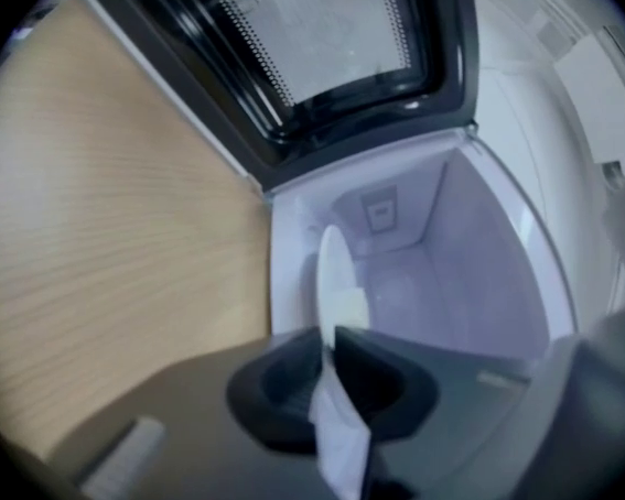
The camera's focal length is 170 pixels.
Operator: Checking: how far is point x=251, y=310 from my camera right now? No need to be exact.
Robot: 5 inches
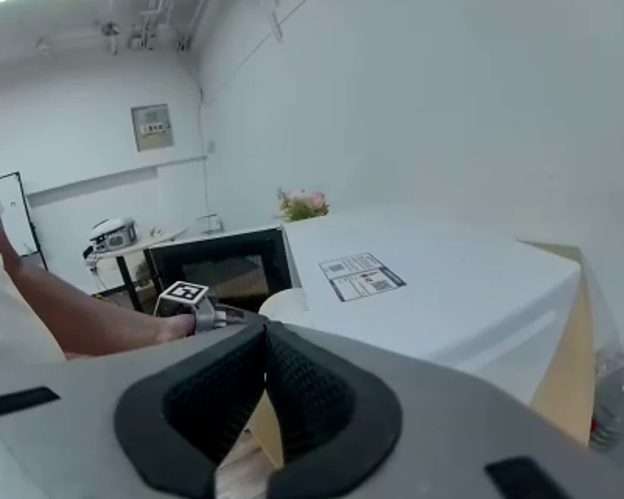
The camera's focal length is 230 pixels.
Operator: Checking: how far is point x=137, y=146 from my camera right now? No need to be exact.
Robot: 83 inches
